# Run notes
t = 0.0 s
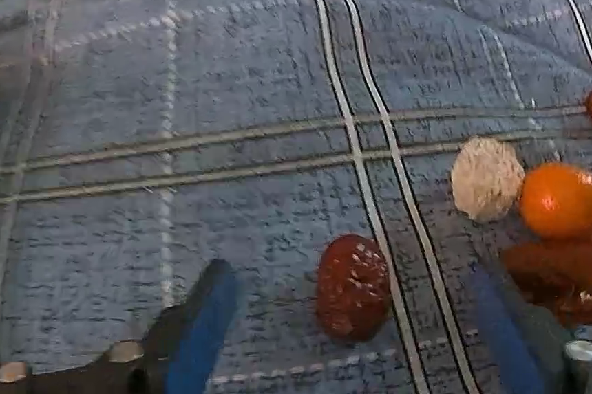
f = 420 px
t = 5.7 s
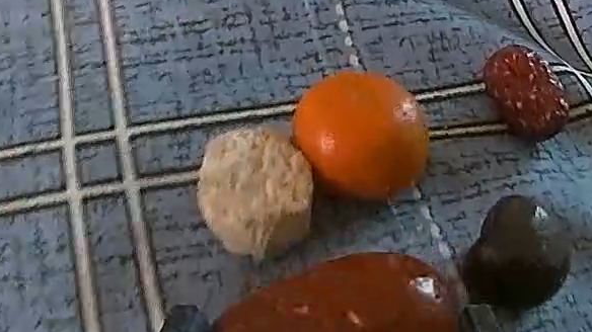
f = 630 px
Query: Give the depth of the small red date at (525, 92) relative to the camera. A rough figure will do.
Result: I'd estimate 0.17 m.
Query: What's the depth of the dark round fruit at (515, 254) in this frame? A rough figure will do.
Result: Roughly 0.13 m from the viewpoint.
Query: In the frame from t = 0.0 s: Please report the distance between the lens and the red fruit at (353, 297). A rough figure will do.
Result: Approximately 0.11 m.
